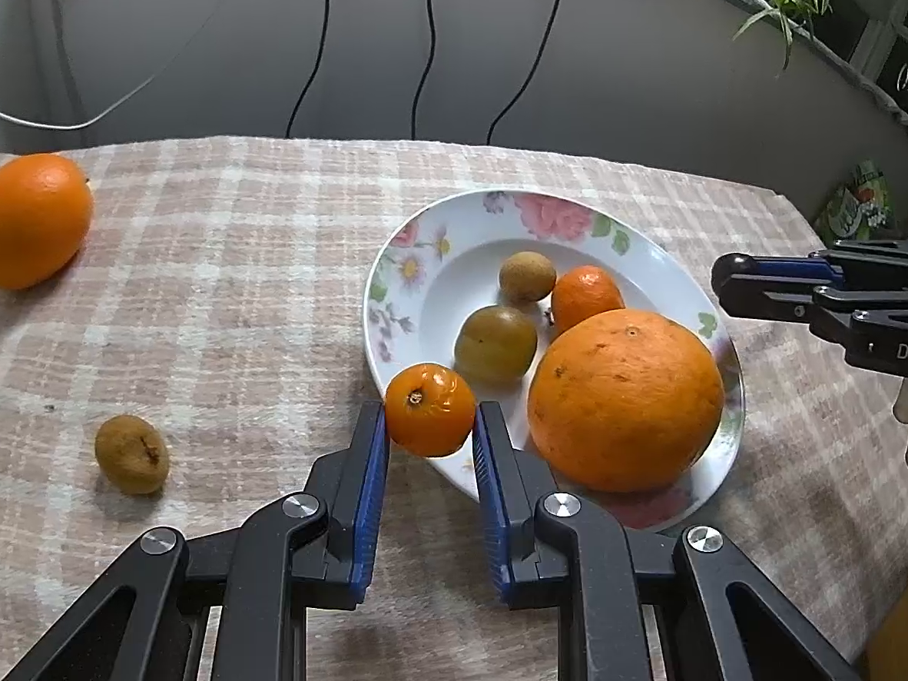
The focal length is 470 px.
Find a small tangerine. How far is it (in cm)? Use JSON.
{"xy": [430, 408], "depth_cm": 10.9}
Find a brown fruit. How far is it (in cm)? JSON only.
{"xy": [130, 452], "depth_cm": 13.0}
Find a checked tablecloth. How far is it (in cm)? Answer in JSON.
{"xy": [226, 274], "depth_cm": 21.4}
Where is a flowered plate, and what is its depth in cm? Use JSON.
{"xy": [381, 274], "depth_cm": 18.9}
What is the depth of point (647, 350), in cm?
14.3
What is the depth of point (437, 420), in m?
0.109
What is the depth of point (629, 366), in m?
0.139
